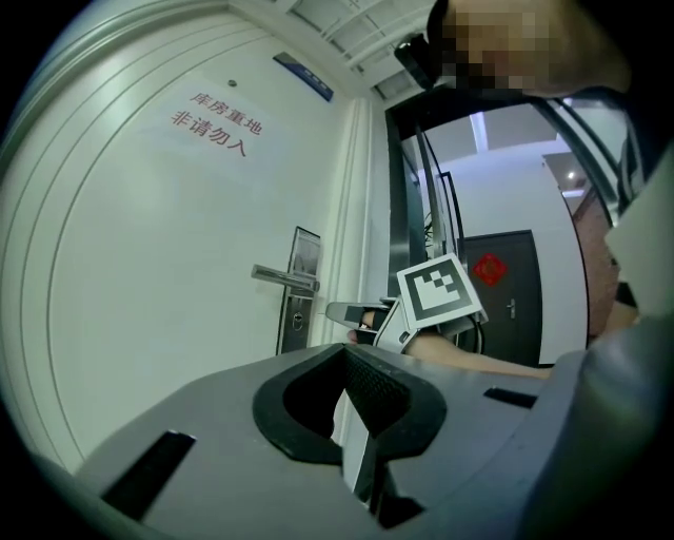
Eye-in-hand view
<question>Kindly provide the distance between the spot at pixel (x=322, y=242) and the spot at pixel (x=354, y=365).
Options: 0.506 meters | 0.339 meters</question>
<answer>0.339 meters</answer>
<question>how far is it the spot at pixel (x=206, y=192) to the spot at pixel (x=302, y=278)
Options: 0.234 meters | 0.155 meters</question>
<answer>0.234 meters</answer>
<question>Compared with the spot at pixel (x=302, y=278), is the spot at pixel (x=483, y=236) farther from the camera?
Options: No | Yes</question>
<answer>Yes</answer>
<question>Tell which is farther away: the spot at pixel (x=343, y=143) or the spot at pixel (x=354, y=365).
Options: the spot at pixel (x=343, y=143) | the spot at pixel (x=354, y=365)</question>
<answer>the spot at pixel (x=343, y=143)</answer>
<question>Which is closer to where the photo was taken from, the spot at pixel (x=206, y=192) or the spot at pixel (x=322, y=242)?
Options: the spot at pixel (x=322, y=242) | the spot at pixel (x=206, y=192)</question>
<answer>the spot at pixel (x=206, y=192)</answer>
